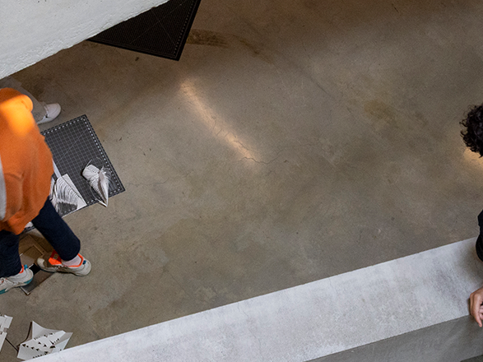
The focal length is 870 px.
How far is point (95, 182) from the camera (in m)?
4.586
